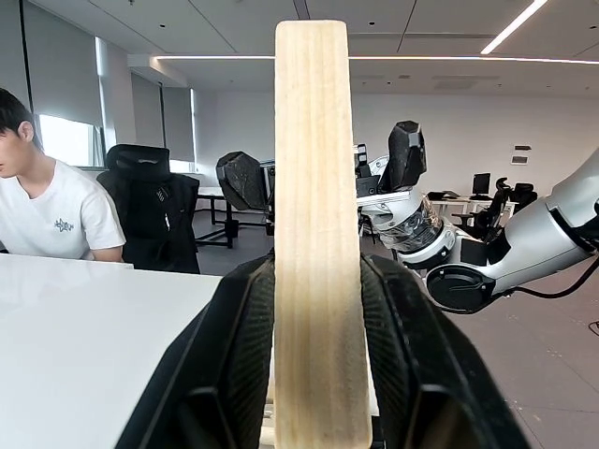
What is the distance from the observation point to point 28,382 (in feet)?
1.123

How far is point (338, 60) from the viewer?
0.380 ft

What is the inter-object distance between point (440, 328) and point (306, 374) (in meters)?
0.046

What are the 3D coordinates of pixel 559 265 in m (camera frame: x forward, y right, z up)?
(0.297, 0.262, -0.024)

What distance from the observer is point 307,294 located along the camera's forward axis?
0.299 feet

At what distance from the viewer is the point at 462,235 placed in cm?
32.6

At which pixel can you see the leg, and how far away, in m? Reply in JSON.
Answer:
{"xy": [318, 187], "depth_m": 0.102}

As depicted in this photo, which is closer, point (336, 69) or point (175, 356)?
point (175, 356)

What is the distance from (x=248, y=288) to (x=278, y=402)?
43 millimetres

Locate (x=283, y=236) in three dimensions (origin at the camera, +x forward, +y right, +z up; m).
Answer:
(0.098, -0.009, 0.002)

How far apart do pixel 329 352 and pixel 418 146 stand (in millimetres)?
180

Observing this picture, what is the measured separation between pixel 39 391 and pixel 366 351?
17.15 inches

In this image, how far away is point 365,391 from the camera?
0.285 feet

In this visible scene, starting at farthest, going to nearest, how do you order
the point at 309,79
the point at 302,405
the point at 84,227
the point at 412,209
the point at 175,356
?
the point at 84,227, the point at 412,209, the point at 309,79, the point at 302,405, the point at 175,356

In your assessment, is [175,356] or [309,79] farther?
[309,79]

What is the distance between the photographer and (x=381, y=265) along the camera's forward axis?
81 mm

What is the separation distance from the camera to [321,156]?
106mm

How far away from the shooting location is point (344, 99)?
0.370 ft
